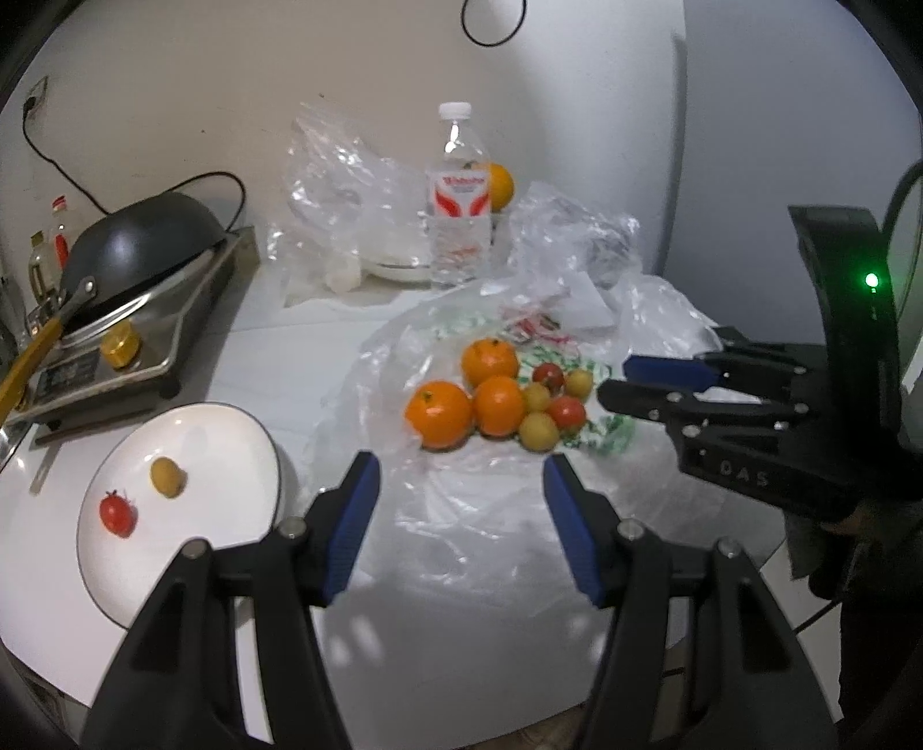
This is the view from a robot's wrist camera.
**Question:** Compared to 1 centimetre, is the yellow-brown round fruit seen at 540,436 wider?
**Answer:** yes

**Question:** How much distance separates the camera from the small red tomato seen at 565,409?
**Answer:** ~23.3 centimetres

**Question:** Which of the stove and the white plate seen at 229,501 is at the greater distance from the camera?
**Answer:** the stove

